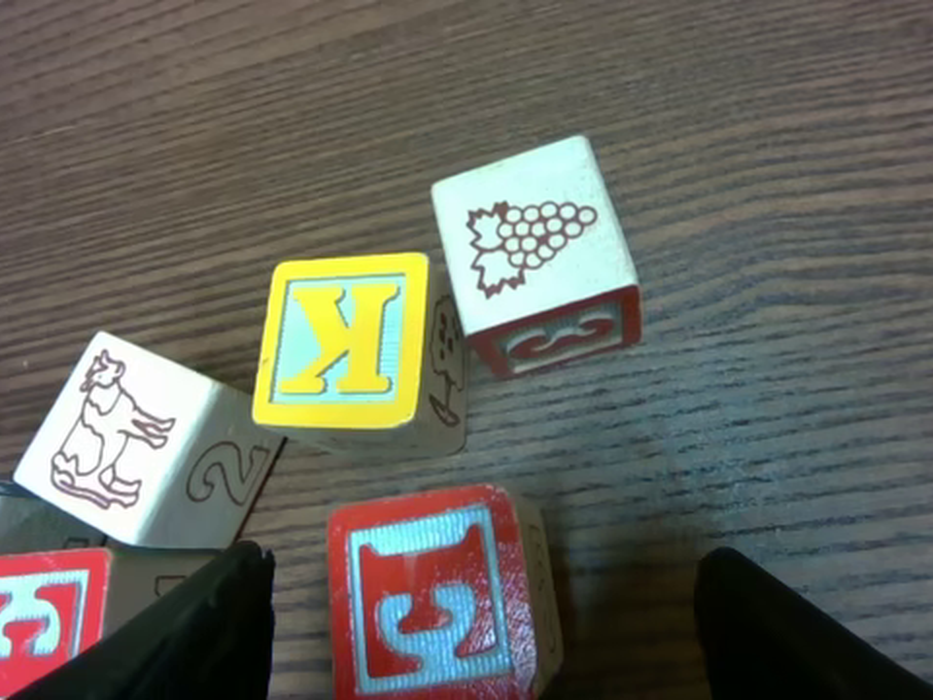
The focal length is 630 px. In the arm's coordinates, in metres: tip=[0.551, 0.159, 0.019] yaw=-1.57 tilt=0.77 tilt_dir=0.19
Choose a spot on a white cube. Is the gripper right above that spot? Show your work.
White cube: pixel (150, 455)
Going straight down, the gripper lands at: (500, 578)
Gap right in the picture ~ -0.060 m
Gap up in the picture ~ 0.018 m
Picture right, in the arm's axes = (cos(yaw), sin(yaw)) = (cos(-1.57), sin(-1.57)) = (0.001, -1.000)
Picture up, in the arm's axes = (-sin(yaw), cos(yaw)) = (1.000, 0.001)
Move = gap right * picture right + gap up * picture up = -0.060 * (0.001, -1.000) + 0.018 * (1.000, 0.001) = (0.018, 0.060) m
Target = tip + move = (0.551, 0.159) + (0.018, 0.060) = (0.569, 0.219) m
Distance to move = sqrt(0.018**2 + 0.060**2) = 0.063 m
Lined up (within 0.02 m)? 0.063 >= 0.02, so no
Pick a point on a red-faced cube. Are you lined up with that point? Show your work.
Red-faced cube: pixel (539, 261)
Going straight down, the gripper lands at: (500, 578)
Gap right in the picture ~ 0.007 m
Gap up in the picture ~ 0.049 m
Picture right, in the arm's axes = (cos(yaw), sin(yaw)) = (cos(-1.57), sin(-1.57)) = (0.001, -1.000)
Picture up, in the arm's axes = (-sin(yaw), cos(yaw)) = (1.000, 0.001)
Move = gap right * picture right + gap up * picture up = 0.007 * (0.001, -1.000) + 0.049 * (1.000, 0.001) = (0.049, -0.007) m
Target = tip + move = (0.551, 0.159) + (0.049, -0.007) = (0.600, 0.152) m
Distance to move = sqrt(0.049**2 + (-0.007)**2) = 0.049 m
Lined up (within 0.02 m)? 0.049 >= 0.02, so no
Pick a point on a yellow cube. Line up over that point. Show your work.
Yellow cube: pixel (358, 395)
Going straight down, the gripper lands at: (500, 578)
Gap right in the picture ~ -0.023 m
Gap up in the picture ~ 0.027 m
Picture right, in the arm's axes = (cos(yaw), sin(yaw)) = (cos(-1.57), sin(-1.57)) = (0.001, -1.000)
Picture up, in the arm's axes = (-sin(yaw), cos(yaw)) = (1.000, 0.001)
Move = gap right * picture right + gap up * picture up = -0.023 * (0.001, -1.000) + 0.027 * (1.000, 0.001) = (0.027, 0.023) m
Target = tip + move = (0.551, 0.159) + (0.027, 0.023) = (0.578, 0.182) m
Distance to move = sqrt(0.027**2 + 0.023**2) = 0.035 m
Lined up already (within 0.02 m)? 0.035 >= 0.02, so no
